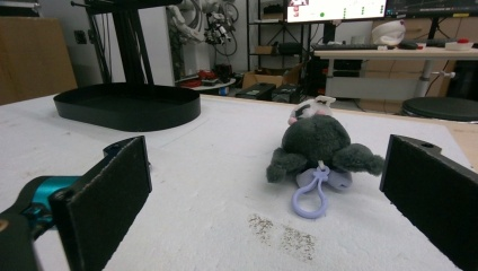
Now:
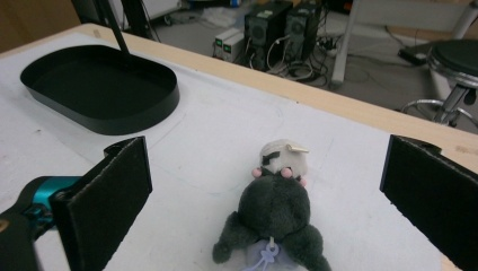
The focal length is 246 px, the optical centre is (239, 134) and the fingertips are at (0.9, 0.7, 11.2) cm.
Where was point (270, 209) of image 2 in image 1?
[315, 129]
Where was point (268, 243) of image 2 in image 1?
[318, 166]
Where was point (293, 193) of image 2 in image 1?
[332, 119]
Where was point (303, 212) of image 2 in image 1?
[344, 132]
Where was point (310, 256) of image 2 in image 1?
[364, 157]
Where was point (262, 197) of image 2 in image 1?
[305, 124]
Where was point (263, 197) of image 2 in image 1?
[306, 124]
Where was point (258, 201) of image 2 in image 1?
[303, 127]
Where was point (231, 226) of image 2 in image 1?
[280, 154]
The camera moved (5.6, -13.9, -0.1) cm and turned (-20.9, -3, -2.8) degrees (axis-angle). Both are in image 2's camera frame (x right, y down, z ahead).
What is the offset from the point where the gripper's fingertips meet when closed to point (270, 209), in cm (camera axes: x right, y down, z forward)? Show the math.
In image 1: (315, 129)
Lens distortion: small
With the camera's turn undone = (315, 129) rotated by (20.9, 3, 2.8) degrees = (338, 38)
Shift in y = 38 - 209 = -171 px
Pixels from centre = 38 - 134 = -96 px
Depth = (focal length · move down - pixels from centre · move ahead) / shift = (246 · (-13.9) - (-96) · (-0.1)) / (-171) = (-3419.4 - 9.6) / (-171) = -3429 / (-171) = 20.1 cm
Right of the camera = (x - centre x) · depth / focal length = (270 - 239) · 20.1 / 246 = 2.5 cm
Down from the camera = (y - centre y) · depth / focal length = (209 - 134) · 20.1 / 246 = 6.1 cm
From the fingertips = (right, down, depth) - fingertips = (2.5, 6.1, 20.1) - (0.9, 0.7, 11.2) = (1.6, 5.4, 8.9) cm
Between the fingers? no
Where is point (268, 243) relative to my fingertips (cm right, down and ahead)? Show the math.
In image 1: (318, 166)
Lens distortion: small
With the camera's turn undone = (318, 166) rotated by (20.9, 3, 2.8) degrees = (335, 79)
Shift in y = 79 - 243 = -164 px
Pixels from centre = 79 - 134 = -55 px
Depth = (focal length · move down - pixels from centre · move ahead) / shift = (246 · (-13.9) - (-55) · (-0.1)) / (-164) = (-3419.4 - 5.5) / (-164) = -3424.9 / (-164) = 20.9 cm
Right of the camera = (x - centre x) · depth / focal length = (268 - 239) · 20.9 / 246 = 2.5 cm
Down from the camera = (y - centre y) · depth / focal length = (243 - 134) · 20.9 / 246 = 9.3 cm
From the fingertips = (right, down, depth) - fingertips = (2.5, 9.3, 20.9) - (0.9, 0.7, 11.2) = (1.6, 8.6, 9.7) cm
Between the fingers? no
